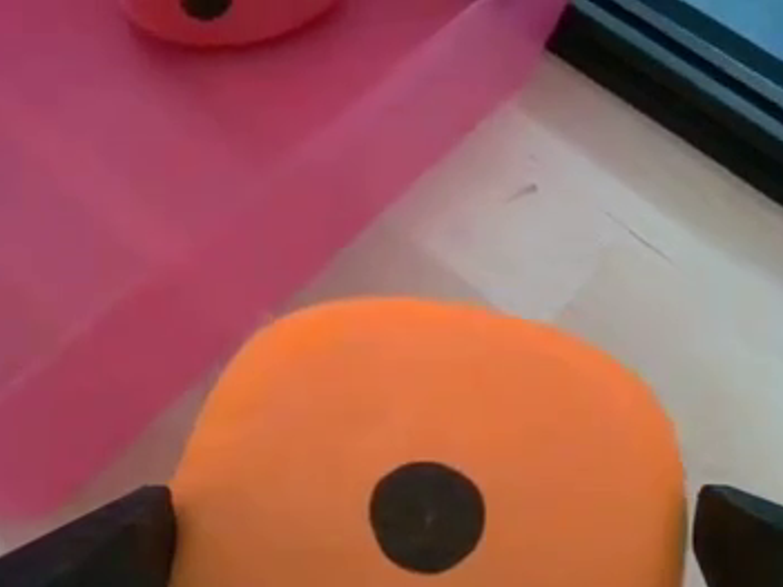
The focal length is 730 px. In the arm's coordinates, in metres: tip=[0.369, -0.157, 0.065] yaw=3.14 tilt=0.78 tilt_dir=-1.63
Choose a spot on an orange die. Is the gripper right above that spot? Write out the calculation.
Orange die: pixel (424, 534)
Spot straight below the gripper: (442, 525)
Error right in the picture: about -0.003 m
Error up in the picture: about -0.001 m
Picture right, in the arm's axes = (cos(yaw), sin(yaw)) = (cos(3.14), sin(3.14)) = (-1.000, 0.002)
Picture up, in the arm's axes = (-sin(yaw), cos(yaw)) = (-0.002, -1.000)
Move = error right * picture right + error up * picture up = -0.003 * (-1.000, 0.002) + (-0.001) * (-0.002, -1.000) = (0.003, 0.001) m
Goal = tip + move = (0.369, -0.157) + (0.003, 0.001) = (0.372, -0.156) m
Distance to move = sqrt(0.003^2 + 0.001^2) = 0.003 m
Lined up (within 0.02 m)? 0.003 < 0.02, so yes
